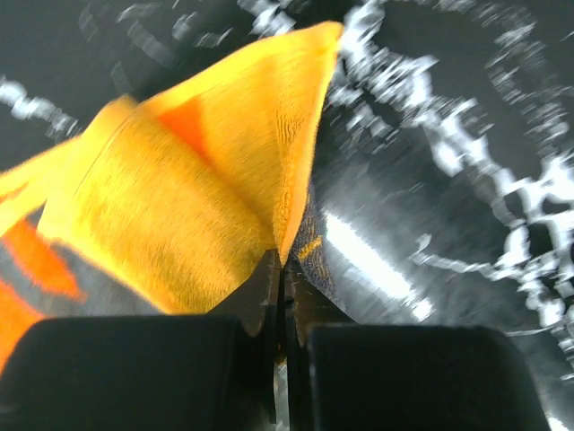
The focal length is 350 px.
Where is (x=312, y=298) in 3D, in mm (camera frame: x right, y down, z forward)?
(7, 22, 96)

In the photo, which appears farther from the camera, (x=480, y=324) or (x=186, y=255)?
(x=480, y=324)

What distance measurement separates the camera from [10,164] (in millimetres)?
156

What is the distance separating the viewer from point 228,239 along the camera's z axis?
143mm

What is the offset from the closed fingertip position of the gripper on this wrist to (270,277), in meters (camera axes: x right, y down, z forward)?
(-0.004, -0.001, -0.038)

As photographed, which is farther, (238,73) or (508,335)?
(238,73)

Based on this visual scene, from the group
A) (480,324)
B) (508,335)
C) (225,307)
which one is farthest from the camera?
(480,324)

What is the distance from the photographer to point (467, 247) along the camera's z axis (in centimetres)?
15.9

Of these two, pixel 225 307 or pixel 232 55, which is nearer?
pixel 225 307

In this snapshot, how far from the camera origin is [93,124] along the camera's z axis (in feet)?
0.447

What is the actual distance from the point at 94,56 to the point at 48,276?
3.88 inches

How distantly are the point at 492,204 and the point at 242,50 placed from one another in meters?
0.129

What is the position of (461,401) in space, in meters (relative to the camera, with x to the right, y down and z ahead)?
(0.015, 0.016, 0.030)

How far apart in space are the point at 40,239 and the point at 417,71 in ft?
0.590

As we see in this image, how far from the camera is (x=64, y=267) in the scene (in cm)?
15.1

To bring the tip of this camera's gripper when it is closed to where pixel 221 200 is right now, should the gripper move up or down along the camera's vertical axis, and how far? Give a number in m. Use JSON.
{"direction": "up", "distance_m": 0.027}

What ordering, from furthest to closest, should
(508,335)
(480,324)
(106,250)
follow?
(480,324) > (106,250) > (508,335)

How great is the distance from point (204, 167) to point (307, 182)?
44 mm

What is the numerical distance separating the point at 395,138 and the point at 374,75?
2.9 centimetres

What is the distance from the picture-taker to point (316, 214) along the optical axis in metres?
0.158

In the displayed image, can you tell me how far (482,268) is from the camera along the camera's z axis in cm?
16.0

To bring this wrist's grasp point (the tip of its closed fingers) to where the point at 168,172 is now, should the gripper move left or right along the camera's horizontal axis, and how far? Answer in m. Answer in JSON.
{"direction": "left", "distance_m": 0.047}

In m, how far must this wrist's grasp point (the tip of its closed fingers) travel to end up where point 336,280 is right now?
0.028

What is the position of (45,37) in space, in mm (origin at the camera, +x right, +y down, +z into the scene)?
(-106, -79, 151)

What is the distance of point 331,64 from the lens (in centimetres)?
14.5

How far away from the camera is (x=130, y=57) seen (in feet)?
0.499

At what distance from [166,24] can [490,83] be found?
0.144 metres
